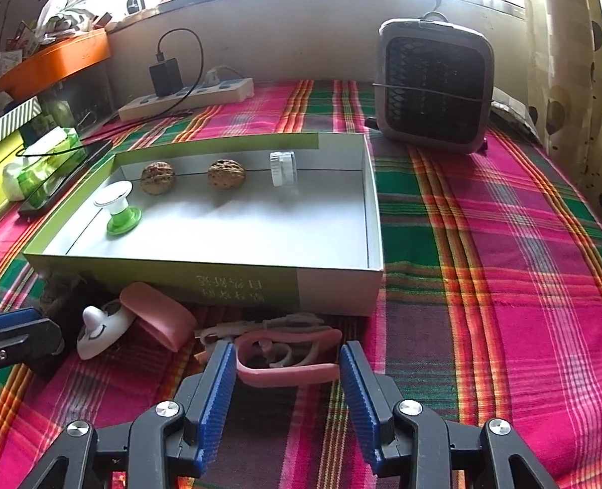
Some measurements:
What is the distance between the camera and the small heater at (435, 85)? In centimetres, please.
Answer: It's roughly 24.0 centimetres from the lens.
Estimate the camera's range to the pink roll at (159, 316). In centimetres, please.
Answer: Roughly 13.5 centimetres from the viewpoint.
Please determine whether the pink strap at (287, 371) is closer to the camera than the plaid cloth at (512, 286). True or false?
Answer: True
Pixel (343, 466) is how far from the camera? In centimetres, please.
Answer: About 10.0 centimetres from the camera.
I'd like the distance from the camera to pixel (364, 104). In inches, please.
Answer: Pixel (364, 104) sits about 16.1 inches away.
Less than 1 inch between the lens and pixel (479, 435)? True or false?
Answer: False
